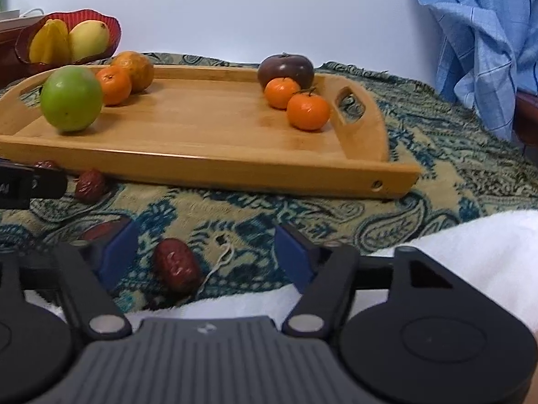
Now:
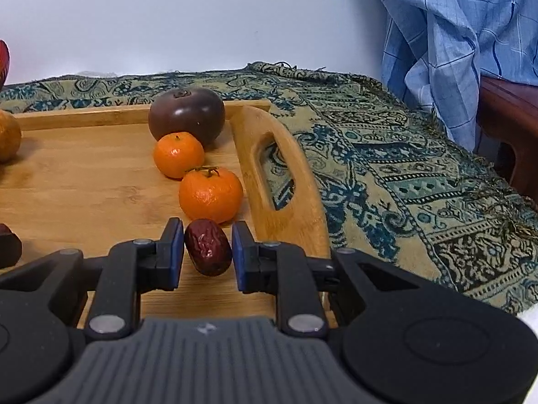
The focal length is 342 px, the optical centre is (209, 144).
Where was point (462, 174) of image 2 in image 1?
[489, 143]
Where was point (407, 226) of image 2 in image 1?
[442, 156]
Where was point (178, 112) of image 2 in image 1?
[282, 67]
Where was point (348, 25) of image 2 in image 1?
[409, 40]
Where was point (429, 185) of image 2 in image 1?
[462, 142]
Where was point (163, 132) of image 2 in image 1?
[271, 78]
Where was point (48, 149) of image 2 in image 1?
[172, 89]
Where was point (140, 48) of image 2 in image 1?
[231, 42]
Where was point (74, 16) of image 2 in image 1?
[176, 8]
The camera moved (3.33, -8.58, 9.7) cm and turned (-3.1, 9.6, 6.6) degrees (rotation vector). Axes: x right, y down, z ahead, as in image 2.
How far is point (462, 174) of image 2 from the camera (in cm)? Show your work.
Match in image 1: (489, 143)
Lens distortion: too large to triangulate
Depth ≈ 27.3 cm
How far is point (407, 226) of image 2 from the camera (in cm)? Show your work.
Match in image 1: (442, 156)
Lens distortion: too large to triangulate
Depth ≈ 21.0 cm
